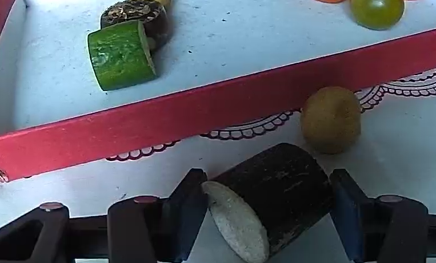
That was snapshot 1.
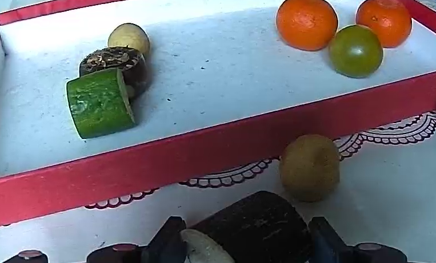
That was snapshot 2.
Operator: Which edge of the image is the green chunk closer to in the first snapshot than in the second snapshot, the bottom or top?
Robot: top
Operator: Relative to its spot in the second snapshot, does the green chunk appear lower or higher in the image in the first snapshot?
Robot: higher
